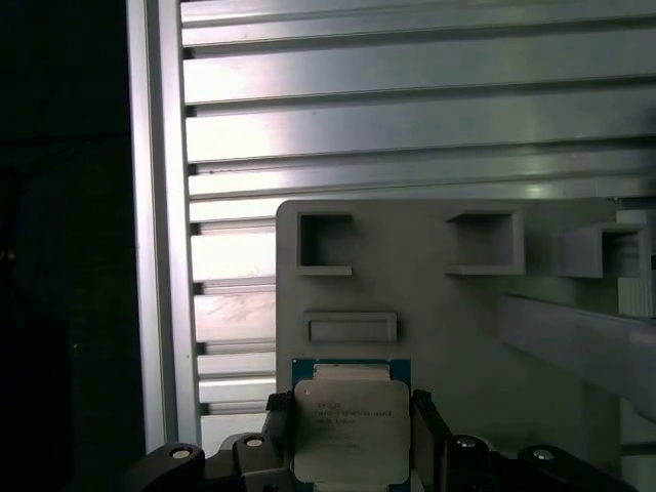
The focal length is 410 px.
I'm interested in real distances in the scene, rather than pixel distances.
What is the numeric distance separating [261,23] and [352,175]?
0.397 feet

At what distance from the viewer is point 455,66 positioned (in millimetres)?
268

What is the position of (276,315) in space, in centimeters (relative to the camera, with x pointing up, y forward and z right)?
(-4.2, 26.2, -3.2)

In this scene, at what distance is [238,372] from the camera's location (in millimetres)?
268

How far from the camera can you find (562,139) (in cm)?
26.6

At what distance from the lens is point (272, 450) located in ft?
0.36

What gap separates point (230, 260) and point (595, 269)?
0.710 feet

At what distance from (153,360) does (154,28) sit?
0.737 feet

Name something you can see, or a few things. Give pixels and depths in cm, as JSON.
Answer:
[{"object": "cpu", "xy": [351, 432], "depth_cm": 14.7}]

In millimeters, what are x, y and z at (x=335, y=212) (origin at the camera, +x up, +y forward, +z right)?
(21, 224, 5)

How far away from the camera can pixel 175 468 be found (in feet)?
0.32

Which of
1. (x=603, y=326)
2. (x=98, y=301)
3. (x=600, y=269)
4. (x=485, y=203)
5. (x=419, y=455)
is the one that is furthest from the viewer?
(x=98, y=301)

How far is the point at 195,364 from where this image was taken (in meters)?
0.27

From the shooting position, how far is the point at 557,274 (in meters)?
0.26

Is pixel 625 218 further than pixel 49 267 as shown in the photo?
No

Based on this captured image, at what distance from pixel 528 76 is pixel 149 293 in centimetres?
29.0

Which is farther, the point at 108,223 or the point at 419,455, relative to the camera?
the point at 108,223

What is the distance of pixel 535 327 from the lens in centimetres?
21.4
